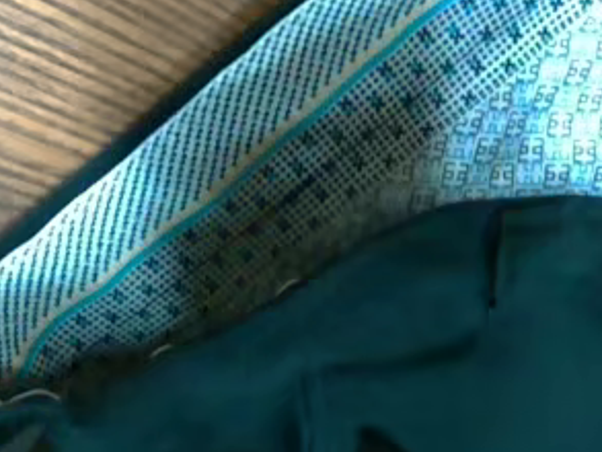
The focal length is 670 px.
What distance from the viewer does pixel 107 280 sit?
5.37 inches

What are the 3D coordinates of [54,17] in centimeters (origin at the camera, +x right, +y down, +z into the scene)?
(-4.2, -3.6, 10.9)

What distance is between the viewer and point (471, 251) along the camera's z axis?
0.164m

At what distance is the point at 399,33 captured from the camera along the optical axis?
0.133 meters

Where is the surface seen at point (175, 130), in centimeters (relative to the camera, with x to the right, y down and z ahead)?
(-2.4, -1.8, 12.5)

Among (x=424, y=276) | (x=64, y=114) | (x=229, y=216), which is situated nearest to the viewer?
(x=64, y=114)

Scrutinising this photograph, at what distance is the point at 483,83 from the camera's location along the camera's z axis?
0.476 feet

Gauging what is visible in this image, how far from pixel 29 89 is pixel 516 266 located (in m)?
0.122

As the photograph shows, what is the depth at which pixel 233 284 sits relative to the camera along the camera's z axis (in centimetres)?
14.8

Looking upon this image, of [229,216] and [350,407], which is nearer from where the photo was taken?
[229,216]

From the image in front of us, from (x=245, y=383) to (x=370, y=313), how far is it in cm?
3.4

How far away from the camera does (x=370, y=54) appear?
0.436 ft

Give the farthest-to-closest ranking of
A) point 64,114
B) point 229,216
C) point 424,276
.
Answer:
point 424,276
point 229,216
point 64,114

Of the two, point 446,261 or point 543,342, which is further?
point 543,342

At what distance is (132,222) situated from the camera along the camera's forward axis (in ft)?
0.432

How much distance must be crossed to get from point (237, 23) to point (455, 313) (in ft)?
0.305

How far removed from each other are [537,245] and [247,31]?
0.091 m

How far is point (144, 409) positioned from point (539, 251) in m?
0.103

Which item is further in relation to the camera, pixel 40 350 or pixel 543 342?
pixel 543 342

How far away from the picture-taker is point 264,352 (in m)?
0.157

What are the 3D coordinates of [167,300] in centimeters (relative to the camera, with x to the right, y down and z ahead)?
(-3.0, 1.6, 14.5)

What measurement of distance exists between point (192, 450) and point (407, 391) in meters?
0.060

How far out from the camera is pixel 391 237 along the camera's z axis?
155 millimetres
